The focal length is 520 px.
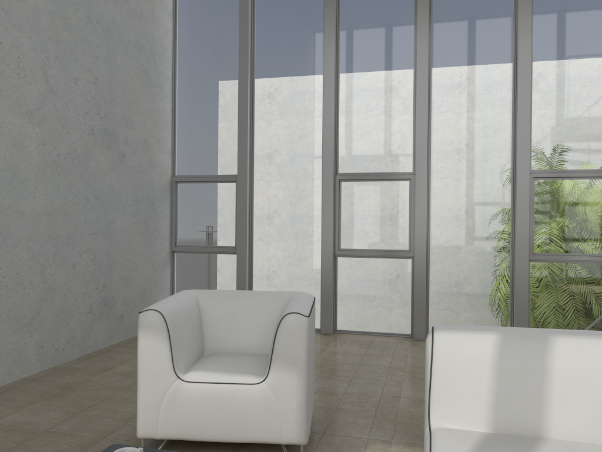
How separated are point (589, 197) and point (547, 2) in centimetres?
185

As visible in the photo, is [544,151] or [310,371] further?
[544,151]

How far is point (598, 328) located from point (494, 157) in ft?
5.96

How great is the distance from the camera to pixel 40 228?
12.6ft

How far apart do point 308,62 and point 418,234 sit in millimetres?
2102

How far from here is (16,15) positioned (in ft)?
11.8

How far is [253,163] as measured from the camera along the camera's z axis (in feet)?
18.2

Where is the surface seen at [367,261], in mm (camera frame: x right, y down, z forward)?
(673, 359, 5257)

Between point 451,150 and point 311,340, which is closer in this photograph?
point 311,340

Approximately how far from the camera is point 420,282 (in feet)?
16.5

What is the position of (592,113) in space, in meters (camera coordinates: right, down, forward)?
(2.66, -1.03, 4.76)

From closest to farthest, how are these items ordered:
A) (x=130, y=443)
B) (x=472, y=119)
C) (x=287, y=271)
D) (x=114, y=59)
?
(x=130, y=443) < (x=114, y=59) < (x=472, y=119) < (x=287, y=271)

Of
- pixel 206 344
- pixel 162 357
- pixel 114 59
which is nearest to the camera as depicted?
pixel 162 357

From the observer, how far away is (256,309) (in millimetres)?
2954

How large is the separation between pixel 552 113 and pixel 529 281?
1.58 meters

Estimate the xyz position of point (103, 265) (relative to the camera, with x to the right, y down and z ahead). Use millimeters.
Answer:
(-1733, 348, 4568)

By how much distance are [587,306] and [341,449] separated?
10.8 ft

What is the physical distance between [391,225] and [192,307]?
282 cm

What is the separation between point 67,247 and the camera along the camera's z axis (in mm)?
4123

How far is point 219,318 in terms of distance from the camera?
2954mm

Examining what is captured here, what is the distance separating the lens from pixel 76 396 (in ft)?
10.8

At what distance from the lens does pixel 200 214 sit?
5703mm

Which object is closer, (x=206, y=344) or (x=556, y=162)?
(x=206, y=344)
